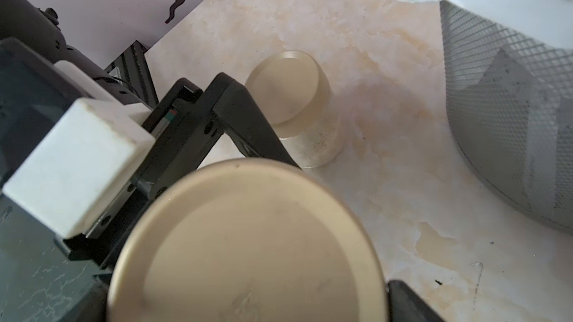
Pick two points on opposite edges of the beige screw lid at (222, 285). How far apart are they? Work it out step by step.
Real size ≈ 7.8 cm
Opposite edges: (110, 285), (385, 285)
Apparent size = 385 − 110 = 275 px
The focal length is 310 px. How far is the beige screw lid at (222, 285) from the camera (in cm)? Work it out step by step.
Depth = focal length × real size ÷ apparent size = 310 × 7.8 ÷ 275 = 8.8 cm
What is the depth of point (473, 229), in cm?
27.2
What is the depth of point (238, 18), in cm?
55.6
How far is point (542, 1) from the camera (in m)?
0.093
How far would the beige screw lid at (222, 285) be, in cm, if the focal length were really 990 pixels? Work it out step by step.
Depth = focal length × real size ÷ apparent size = 990 × 7.8 ÷ 275 = 28.1 cm
